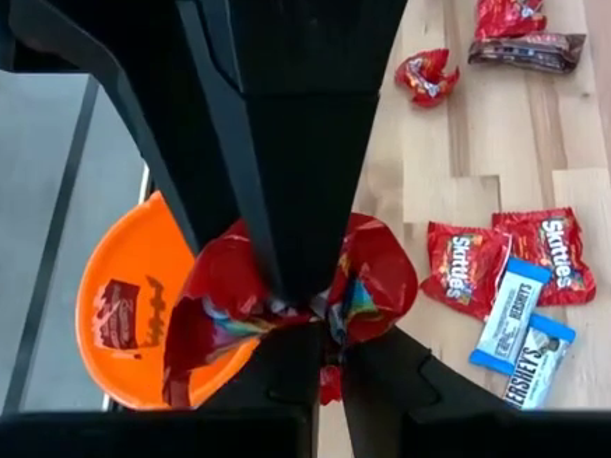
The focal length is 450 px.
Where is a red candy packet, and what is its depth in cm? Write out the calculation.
Location: (469, 251)
Opposite edges: (460, 311), (470, 227)
Size in pixels = sqrt((470 - 460)^2 + (311 - 227)^2) = 85 px
True size ≈ 7.6 cm
Distance from the camera = focal length * true size / size in pixels = 450 * 7.6 / 85 = 40.2 cm
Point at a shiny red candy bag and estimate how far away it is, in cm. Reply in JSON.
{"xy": [509, 7], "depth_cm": 44.3}
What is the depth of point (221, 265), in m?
0.088
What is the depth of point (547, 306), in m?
0.373
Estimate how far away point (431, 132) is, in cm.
45.5
